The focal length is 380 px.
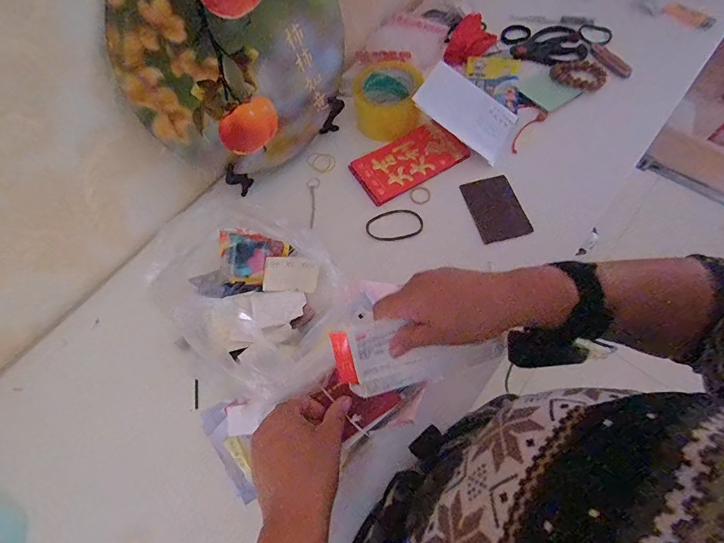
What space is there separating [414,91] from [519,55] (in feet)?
0.717

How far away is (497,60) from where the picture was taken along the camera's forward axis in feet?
2.135

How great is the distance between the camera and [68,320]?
1.731 feet

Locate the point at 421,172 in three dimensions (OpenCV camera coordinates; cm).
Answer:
(9.0, -15.0, 57.0)

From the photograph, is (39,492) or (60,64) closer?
(60,64)

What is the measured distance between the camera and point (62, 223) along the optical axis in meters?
0.463

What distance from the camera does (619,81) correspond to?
626 mm

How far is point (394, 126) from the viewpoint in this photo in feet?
1.898

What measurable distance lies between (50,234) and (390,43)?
61.7 cm

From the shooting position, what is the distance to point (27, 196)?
41.5cm

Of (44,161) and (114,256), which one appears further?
(114,256)

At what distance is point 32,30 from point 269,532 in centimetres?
47.5

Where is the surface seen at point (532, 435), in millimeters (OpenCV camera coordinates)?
(108, 103, 237)

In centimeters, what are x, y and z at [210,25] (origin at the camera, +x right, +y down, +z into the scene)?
(-17.0, -27.6, 42.4)

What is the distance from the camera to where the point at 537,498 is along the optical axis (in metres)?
0.205

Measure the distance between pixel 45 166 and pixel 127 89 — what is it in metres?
0.123

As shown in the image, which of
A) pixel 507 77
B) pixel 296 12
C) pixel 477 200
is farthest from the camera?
pixel 507 77

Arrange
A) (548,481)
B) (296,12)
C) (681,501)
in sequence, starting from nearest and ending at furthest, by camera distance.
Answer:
(681,501), (548,481), (296,12)

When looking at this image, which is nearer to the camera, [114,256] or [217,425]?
[217,425]

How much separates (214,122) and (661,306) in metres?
0.515

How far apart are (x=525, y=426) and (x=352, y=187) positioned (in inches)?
16.81

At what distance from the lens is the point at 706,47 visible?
2.258 ft

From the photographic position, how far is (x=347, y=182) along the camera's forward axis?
58.6 cm
